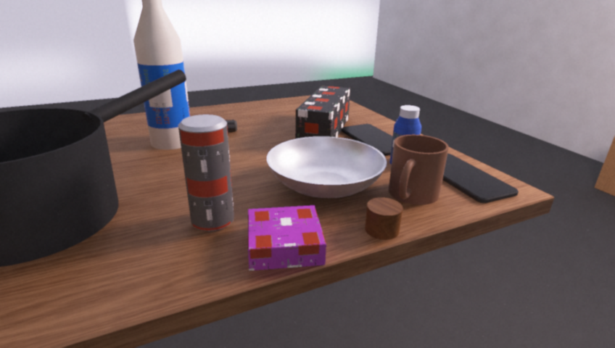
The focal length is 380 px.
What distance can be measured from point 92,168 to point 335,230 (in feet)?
0.963

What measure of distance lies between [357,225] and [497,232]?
1.925m

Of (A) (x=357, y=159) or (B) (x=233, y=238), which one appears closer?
(B) (x=233, y=238)

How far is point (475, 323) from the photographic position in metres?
1.536

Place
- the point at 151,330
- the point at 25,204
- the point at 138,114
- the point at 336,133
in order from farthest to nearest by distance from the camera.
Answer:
the point at 138,114 → the point at 336,133 → the point at 25,204 → the point at 151,330

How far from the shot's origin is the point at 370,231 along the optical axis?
1.525 feet

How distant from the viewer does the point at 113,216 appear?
0.495 metres

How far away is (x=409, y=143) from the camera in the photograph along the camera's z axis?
0.571 m

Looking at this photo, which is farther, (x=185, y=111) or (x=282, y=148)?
(x=185, y=111)

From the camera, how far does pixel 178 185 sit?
1.885ft

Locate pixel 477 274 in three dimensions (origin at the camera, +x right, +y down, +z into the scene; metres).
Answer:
(0.797, 0.471, 1.804)

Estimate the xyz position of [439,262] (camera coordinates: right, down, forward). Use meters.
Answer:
(0.642, 0.433, 1.875)

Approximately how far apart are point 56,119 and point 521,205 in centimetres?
65.9

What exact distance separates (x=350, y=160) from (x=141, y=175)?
33.3cm

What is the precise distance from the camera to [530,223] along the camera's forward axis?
2.207 m

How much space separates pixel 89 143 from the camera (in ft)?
1.420

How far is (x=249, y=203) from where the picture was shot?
1.747 ft

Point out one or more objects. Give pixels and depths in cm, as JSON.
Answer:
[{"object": "cylinder", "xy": [383, 218], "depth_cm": 44.8}, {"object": "box", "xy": [285, 238], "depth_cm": 41.2}, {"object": "bowl", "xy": [326, 166], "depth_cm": 63.1}, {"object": "phone", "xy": [370, 137], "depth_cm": 75.4}]
